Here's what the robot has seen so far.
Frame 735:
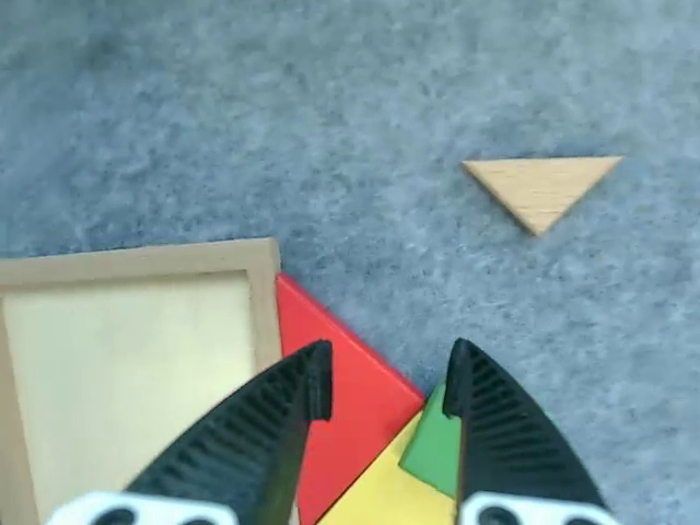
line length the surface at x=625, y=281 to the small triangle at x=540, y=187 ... 0.044 m
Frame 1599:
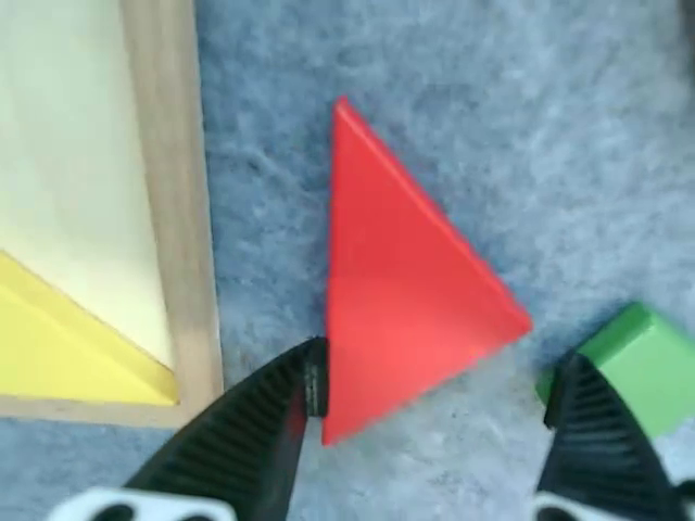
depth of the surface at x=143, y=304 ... 0.120 m
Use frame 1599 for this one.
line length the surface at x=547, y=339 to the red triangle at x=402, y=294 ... 0.046 m
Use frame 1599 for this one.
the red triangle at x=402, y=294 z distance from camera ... 0.106 m
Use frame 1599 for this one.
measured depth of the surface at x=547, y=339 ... 0.126 m
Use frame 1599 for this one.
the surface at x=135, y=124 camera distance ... 0.097 m
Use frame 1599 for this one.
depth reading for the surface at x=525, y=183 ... 0.105 m
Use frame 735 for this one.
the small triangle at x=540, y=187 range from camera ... 0.155 m
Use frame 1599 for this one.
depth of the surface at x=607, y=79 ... 0.094 m
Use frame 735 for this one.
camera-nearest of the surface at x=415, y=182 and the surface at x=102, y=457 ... The surface at x=415, y=182
